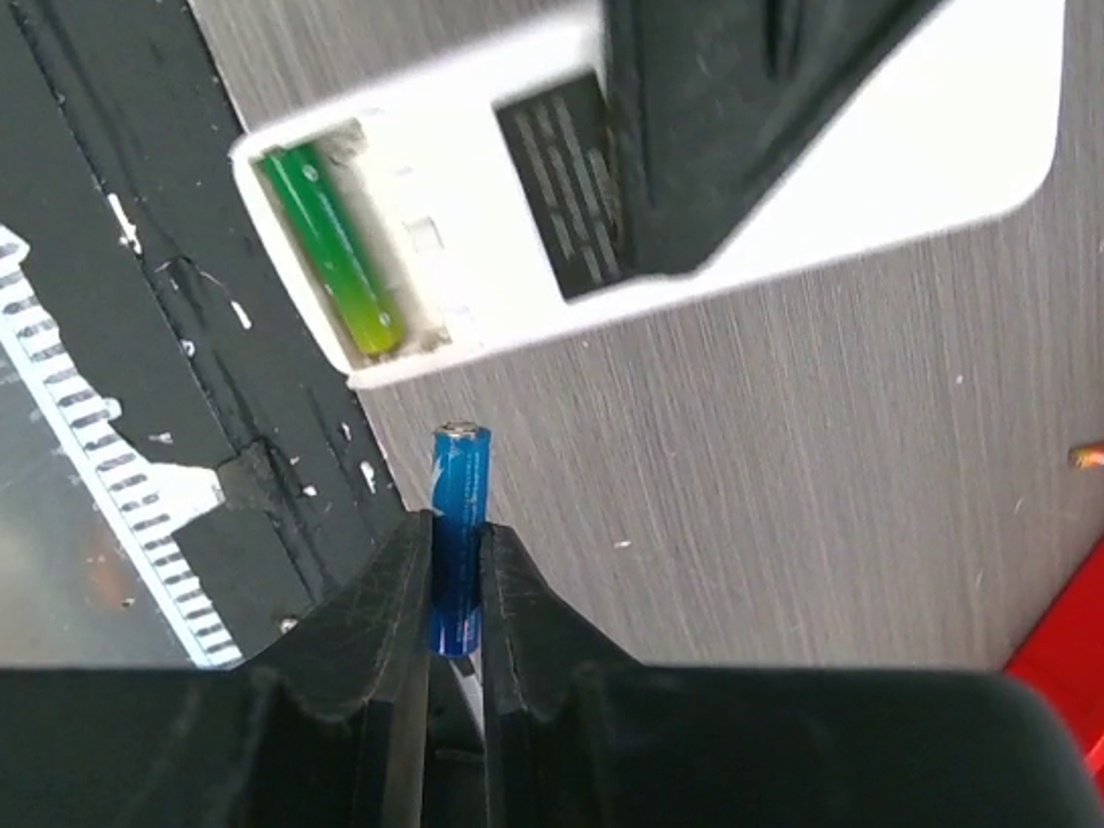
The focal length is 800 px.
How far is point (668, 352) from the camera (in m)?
0.377
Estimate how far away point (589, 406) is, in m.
0.381
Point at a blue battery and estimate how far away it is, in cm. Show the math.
Pixel: (459, 504)
Edges: (453, 658), (463, 425)
Apparent size = √((463 − 453)² + (658 − 425)²) = 233 px
True size ≈ 4.2 cm
Depth = focal length × true size / apparent size = 800 × 4.2 / 233 = 14.4 cm
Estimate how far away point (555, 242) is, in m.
0.139
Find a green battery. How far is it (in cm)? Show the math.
Pixel: (331, 240)
Edges: (282, 148), (386, 355)
Apparent size = √((386 − 282)² + (355 − 148)²) = 232 px
True size ≈ 4.3 cm
Depth = focal length × true size / apparent size = 800 × 4.3 / 232 = 14.8 cm
